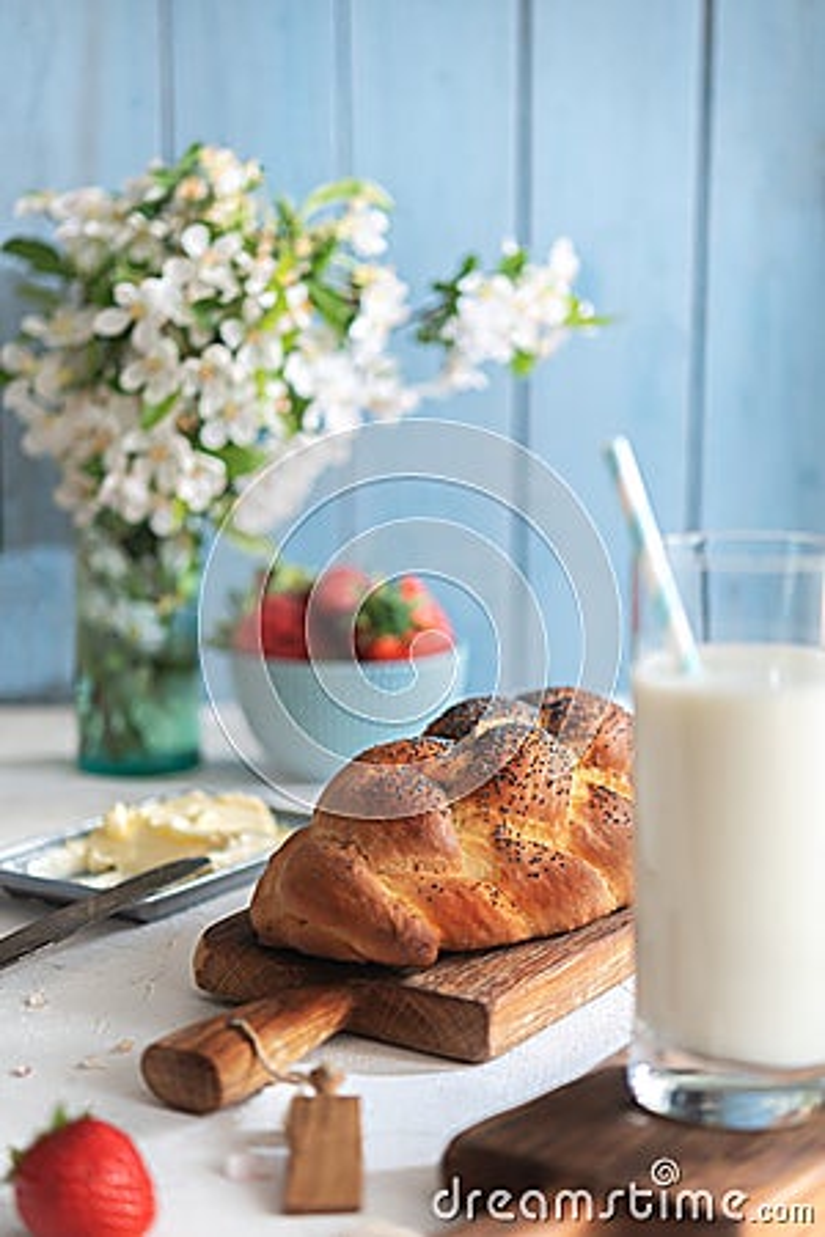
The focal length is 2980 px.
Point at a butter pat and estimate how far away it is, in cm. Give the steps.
Location: (177, 834)
Edges: (67, 848), (281, 826)
Span in pixels = √((281 − 67)² + (848 − 826)²) = 215 px
Physical span ≈ 12.3 cm
Depth = focal length × physical span / span in pixels = 2980 × 12.3 / 215 = 170.5 cm
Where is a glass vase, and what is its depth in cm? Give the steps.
Location: (136, 650)
Edges: (136, 529), (138, 773)
Span in pixels = √((138 − 136)² + (773 − 529)²) = 244 px
Physical span ≈ 16.1 cm
Depth = focal length × physical span / span in pixels = 2980 × 16.1 / 244 = 196.6 cm
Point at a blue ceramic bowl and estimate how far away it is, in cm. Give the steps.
Location: (339, 705)
Edges: (248, 718), (463, 688)
Span in pixels = √((463 − 248)² + (718 − 688)²) = 217 px
Physical span ≈ 11.8 cm
Depth = focal length × physical span / span in pixels = 2980 × 11.8 / 217 = 162.0 cm
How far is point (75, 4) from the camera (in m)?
2.104
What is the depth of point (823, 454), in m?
2.325
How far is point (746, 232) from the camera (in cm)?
227.2
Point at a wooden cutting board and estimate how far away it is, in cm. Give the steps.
Location: (372, 1004)
Edges: (147, 1054), (631, 966)
Span in pixels = √((631 − 147)² + (1054 − 966)²) = 492 px
Physical span ≈ 23.4 cm
Depth = focal length × physical span / span in pixels = 2980 × 23.4 / 492 = 141.7 cm
